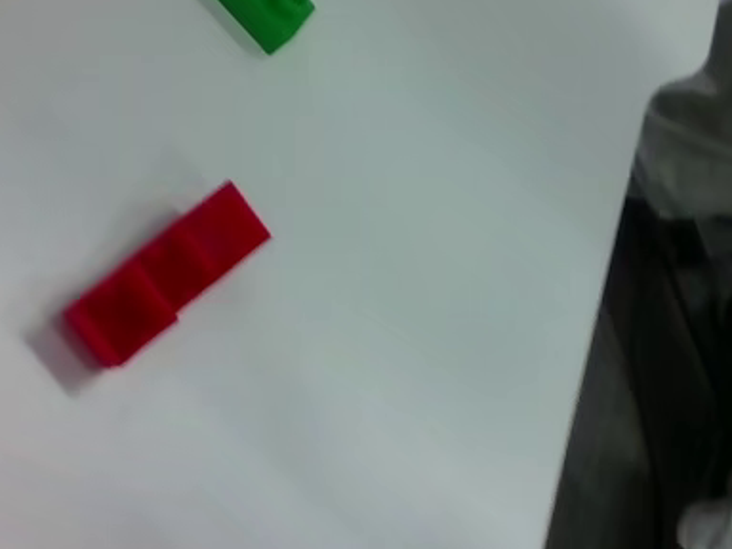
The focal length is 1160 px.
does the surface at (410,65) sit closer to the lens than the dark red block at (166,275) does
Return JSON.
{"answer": false}
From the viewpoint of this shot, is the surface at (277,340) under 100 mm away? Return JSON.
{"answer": false}
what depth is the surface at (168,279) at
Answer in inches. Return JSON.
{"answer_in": 9.2}
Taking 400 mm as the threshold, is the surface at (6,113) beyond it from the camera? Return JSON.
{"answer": false}
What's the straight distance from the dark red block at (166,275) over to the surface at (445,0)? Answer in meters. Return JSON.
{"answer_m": 0.157}
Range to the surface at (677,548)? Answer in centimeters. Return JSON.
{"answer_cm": 154.4}
